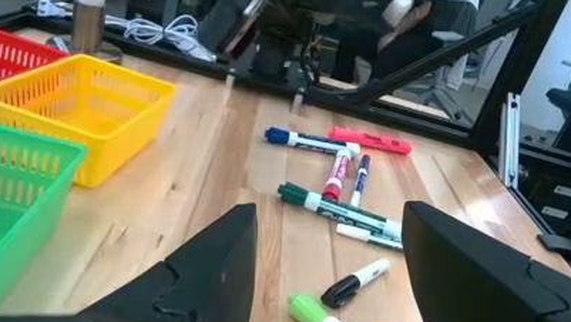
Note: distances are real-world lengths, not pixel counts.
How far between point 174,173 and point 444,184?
0.346 m

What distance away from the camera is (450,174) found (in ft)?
2.058

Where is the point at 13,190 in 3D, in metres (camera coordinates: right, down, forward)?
(-0.193, 0.021, 0.329)

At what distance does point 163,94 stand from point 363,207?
238mm

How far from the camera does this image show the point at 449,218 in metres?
0.094

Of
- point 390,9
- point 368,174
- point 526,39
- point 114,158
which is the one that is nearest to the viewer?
point 390,9

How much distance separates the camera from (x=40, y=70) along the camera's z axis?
0.419m

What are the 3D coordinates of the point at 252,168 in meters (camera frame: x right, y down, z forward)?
(-0.034, 0.008, 0.489)

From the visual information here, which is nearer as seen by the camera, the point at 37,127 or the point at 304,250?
the point at 37,127

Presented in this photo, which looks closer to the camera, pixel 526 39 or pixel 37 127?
pixel 37 127

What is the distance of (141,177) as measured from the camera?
1.366 ft

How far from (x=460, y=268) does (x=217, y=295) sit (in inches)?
1.61

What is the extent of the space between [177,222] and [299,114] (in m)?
0.334

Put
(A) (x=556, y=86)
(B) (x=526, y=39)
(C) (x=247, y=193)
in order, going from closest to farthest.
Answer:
(C) (x=247, y=193) → (B) (x=526, y=39) → (A) (x=556, y=86)

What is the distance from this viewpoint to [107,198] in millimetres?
378

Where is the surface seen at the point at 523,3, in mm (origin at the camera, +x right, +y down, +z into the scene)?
(344, -228, 653)

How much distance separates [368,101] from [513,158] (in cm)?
23.0

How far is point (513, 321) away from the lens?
2.54 inches

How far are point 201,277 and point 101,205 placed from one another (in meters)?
0.325

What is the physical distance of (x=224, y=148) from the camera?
0.512 meters

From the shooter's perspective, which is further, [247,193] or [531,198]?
[531,198]

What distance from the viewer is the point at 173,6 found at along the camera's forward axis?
1984mm

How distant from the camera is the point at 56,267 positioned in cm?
30.0
